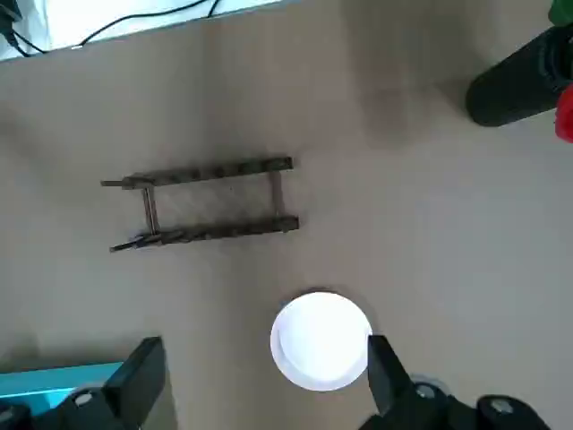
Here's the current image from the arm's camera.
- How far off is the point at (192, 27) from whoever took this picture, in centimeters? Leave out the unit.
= 61.9
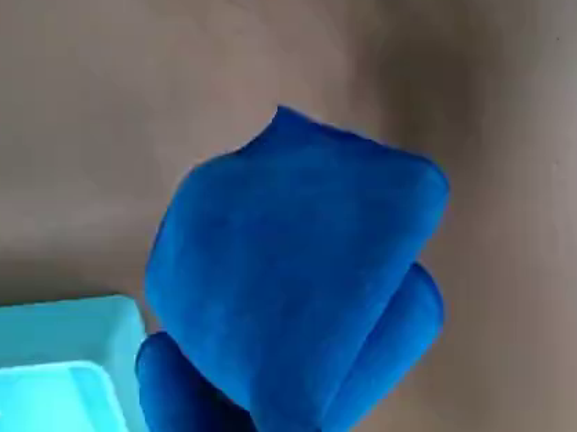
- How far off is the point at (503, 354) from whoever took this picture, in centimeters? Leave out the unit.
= 44.7
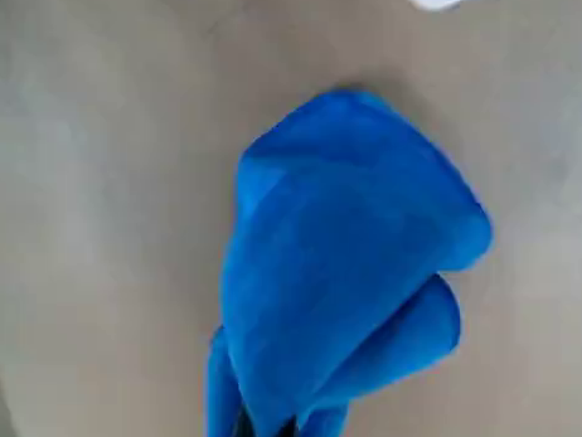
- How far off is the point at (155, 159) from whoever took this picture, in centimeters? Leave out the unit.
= 25.8
